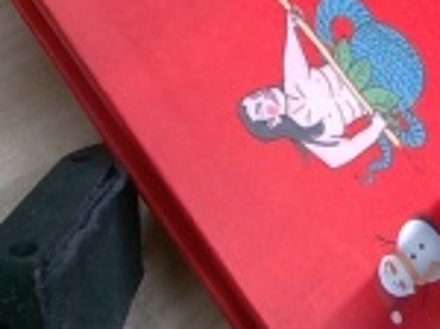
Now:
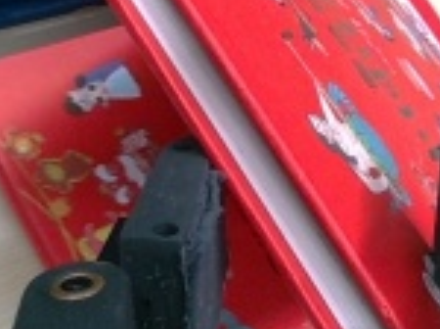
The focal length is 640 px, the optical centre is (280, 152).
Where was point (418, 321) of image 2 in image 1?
moved
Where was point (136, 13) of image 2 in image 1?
moved
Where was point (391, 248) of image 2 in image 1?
moved
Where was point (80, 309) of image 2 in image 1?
on the gripper
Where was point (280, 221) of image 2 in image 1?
moved
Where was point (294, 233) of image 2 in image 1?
moved
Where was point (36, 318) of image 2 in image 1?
on the gripper
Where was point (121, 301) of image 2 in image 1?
on the gripper
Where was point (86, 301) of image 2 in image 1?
on the gripper
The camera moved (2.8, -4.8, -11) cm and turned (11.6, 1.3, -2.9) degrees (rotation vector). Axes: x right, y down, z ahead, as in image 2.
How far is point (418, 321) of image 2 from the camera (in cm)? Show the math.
In image 1: it moved, so can't triangulate
Estimated depth ≈ 9.2 cm
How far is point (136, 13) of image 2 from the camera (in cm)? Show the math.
In image 1: it moved, so can't triangulate
Estimated depth ≈ 9.9 cm
